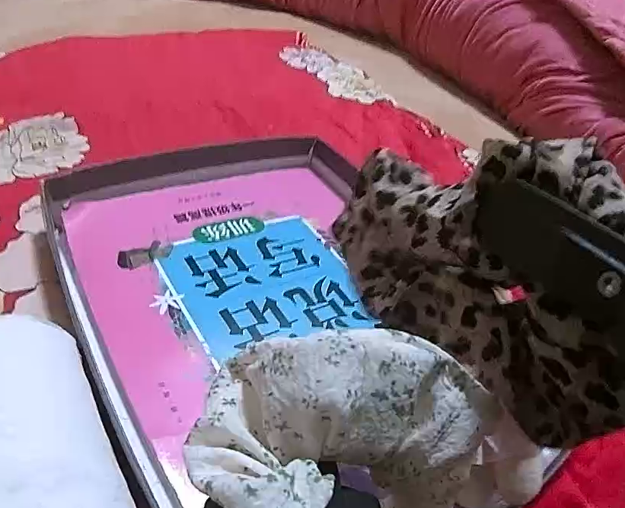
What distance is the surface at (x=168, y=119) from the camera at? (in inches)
17.6 inches
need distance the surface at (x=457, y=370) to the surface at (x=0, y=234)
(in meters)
0.305 meters
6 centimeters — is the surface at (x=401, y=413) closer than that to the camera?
nope
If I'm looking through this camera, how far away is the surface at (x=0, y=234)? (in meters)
0.273 meters
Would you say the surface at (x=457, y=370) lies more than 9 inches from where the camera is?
nope
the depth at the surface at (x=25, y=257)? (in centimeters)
26.0 centimeters
